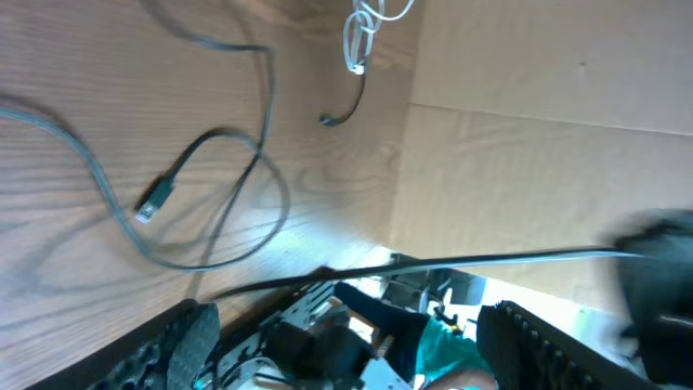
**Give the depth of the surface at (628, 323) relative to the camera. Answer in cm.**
The surface at (628, 323) sits about 18.5 centimetres away.

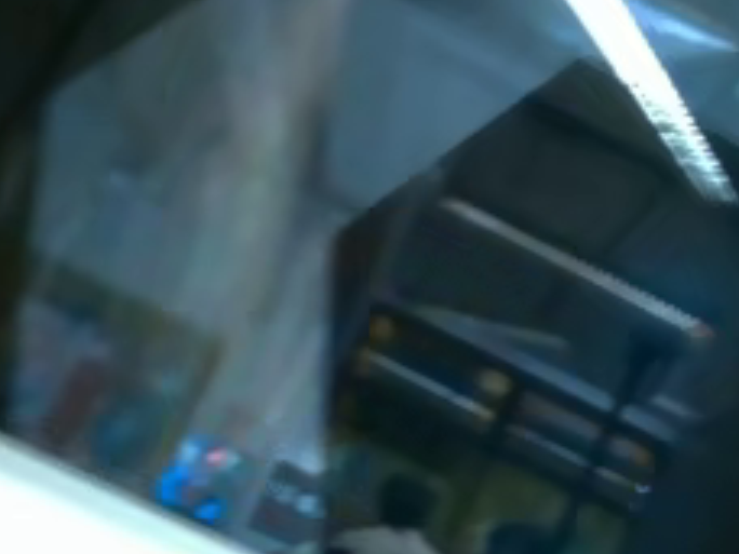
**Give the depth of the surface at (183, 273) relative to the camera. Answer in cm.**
The surface at (183, 273) sits about 259.2 centimetres away.

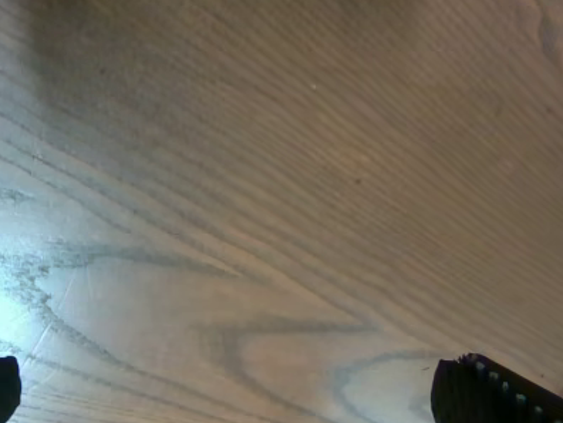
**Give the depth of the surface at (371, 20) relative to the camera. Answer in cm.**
The surface at (371, 20) sits about 21.1 centimetres away.

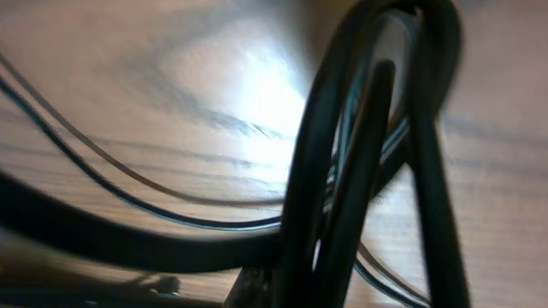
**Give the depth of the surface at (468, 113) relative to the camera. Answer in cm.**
The surface at (468, 113) sits about 12.5 centimetres away.

